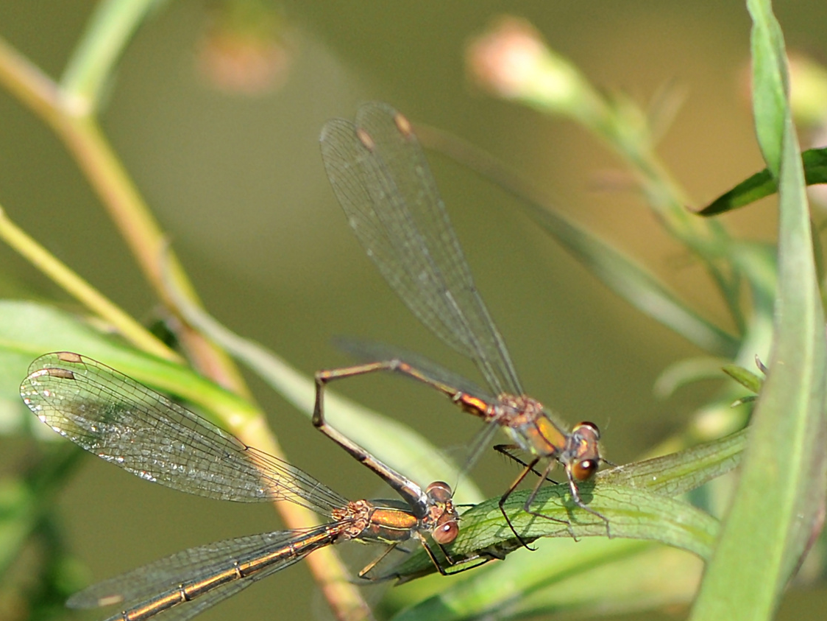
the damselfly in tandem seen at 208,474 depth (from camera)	0.126 meters.
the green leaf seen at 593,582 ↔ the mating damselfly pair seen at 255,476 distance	0.029 meters.
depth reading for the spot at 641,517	0.094 meters.
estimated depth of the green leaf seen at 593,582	0.120 meters.
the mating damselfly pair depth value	0.122 meters.
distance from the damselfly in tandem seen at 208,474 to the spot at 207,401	0.008 meters.
